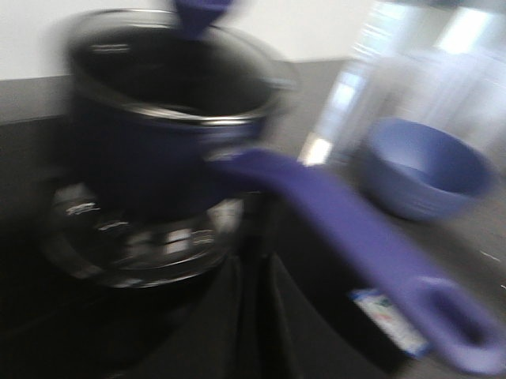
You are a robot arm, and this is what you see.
Counting only the direction the gripper points, the light blue bowl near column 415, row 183 is ahead of the jaw tips by 253 millimeters.
The horizontal offset in the image from the tool tip to the light blue bowl is 161 millimeters to the right.
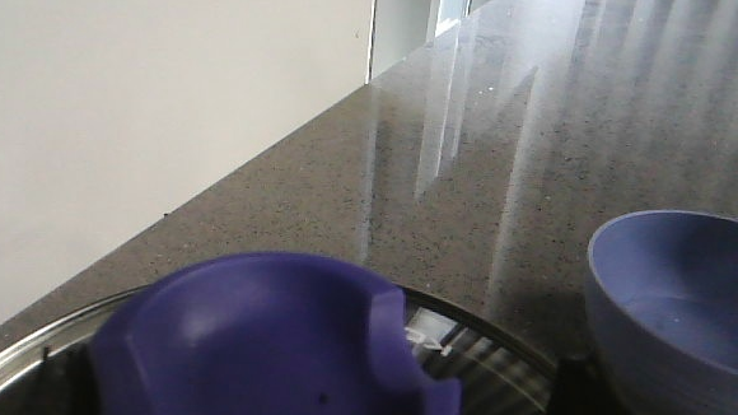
Counting only the direction the gripper points, the light blue bowl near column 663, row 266 is ahead of the jaw tips by 265 millimeters.
The horizontal offset in the image from the tool tip to the light blue bowl is 215 millimeters to the right.
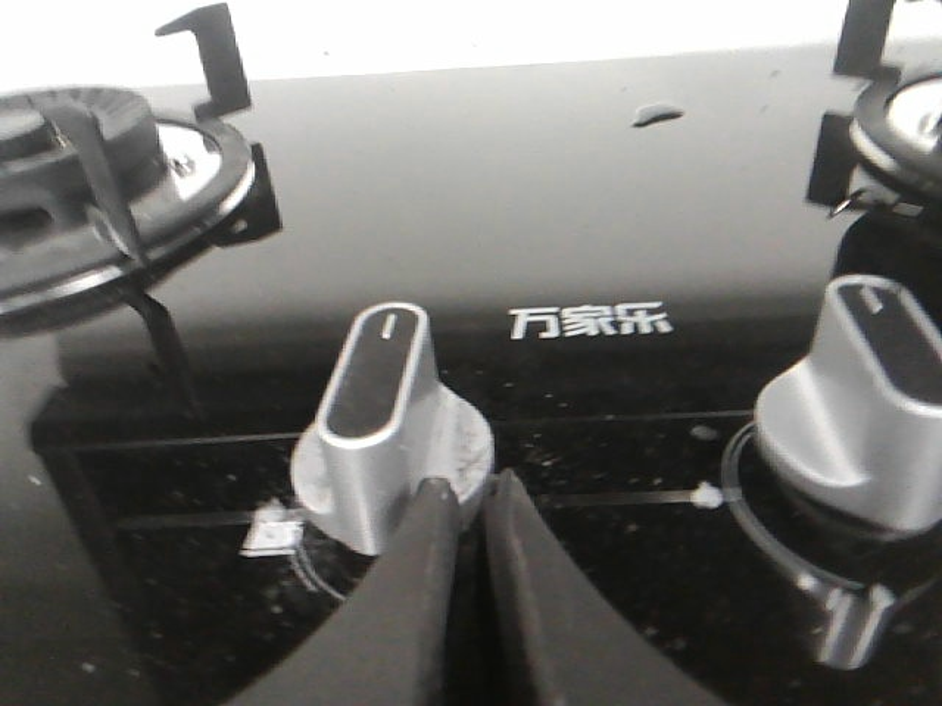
Counting only the direction the gripper points, the silver knob near column 390, row 427 is ahead of the jaw tips by 14 millimeters.
The horizontal offset in the image from the tool tip to the silver knob near column 390, row 427 is 13 millimeters to the left.
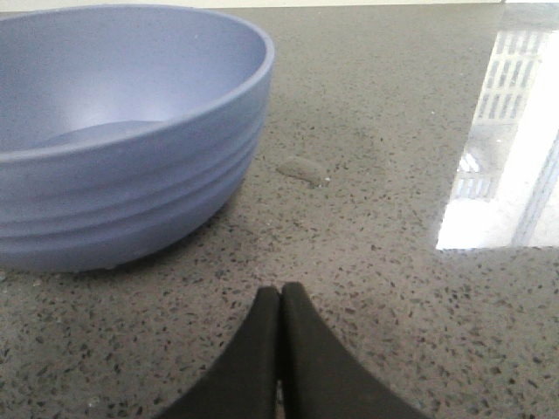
Counting only the direction the gripper points, the light blue bowl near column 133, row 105 is ahead of the jaw tips by 144 millimeters.
The horizontal offset in the image from the tool tip to the light blue bowl is 81 millimeters to the left.
